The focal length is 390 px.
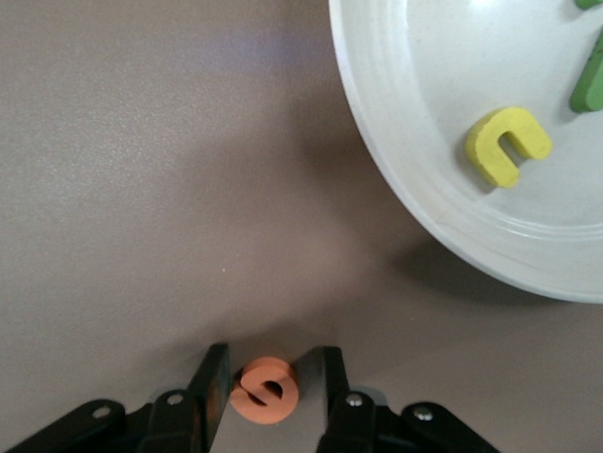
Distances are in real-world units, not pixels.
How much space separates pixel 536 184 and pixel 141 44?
149mm

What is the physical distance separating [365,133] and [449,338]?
97 mm

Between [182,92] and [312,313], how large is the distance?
9.5 centimetres

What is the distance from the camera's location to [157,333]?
0.501ft

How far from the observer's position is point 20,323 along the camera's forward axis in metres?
0.149

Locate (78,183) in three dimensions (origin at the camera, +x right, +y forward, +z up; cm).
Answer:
(-8.0, 14.0, 1.6)

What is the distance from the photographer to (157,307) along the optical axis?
5.93 inches

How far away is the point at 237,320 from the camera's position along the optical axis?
0.504 feet

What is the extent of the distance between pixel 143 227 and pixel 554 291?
14.3cm

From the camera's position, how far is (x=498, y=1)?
13.0 cm

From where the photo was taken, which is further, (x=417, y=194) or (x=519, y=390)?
(x=519, y=390)

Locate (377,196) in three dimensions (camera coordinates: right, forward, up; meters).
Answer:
(0.028, 0.146, 0.011)

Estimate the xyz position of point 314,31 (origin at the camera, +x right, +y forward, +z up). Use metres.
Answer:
(0.004, 0.134, 0.067)

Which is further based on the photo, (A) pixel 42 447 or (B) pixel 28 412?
(B) pixel 28 412

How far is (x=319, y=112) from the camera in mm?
139

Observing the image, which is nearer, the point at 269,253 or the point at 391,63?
the point at 391,63

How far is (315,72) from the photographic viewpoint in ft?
0.448

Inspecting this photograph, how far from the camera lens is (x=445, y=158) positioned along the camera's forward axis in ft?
0.451

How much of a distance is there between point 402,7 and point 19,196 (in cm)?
14.8

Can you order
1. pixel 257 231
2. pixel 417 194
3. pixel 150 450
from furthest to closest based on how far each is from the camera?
1. pixel 257 231
2. pixel 417 194
3. pixel 150 450

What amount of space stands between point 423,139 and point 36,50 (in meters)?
0.134

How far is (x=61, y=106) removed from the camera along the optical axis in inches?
5.30

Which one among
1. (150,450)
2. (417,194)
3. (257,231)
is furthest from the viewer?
(257,231)
